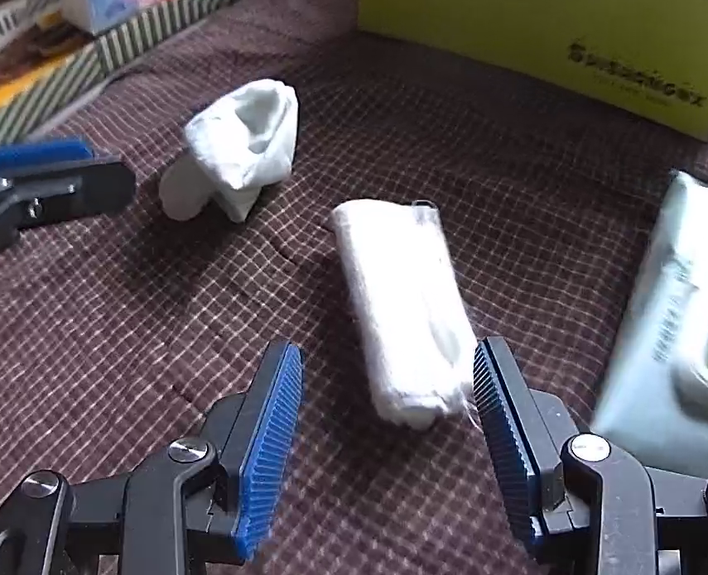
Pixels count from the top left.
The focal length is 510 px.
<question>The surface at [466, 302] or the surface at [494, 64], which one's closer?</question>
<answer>the surface at [466, 302]</answer>
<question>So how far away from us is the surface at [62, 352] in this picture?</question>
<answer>approx. 8.6 inches</answer>
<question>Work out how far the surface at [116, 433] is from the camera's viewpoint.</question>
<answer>approx. 7.7 inches</answer>
